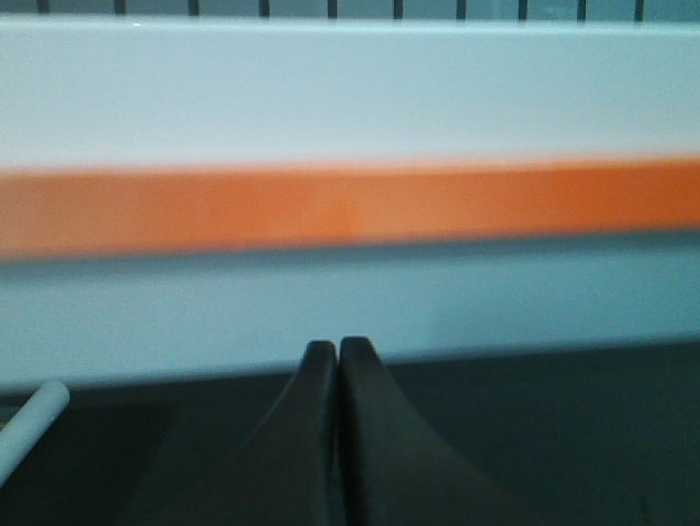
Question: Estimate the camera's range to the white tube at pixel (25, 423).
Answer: 22.1 inches

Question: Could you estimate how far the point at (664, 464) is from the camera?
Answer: 21.2 inches

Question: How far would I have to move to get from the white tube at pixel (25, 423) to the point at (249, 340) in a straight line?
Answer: 9.5 inches

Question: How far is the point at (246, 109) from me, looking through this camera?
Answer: 19.4 inches

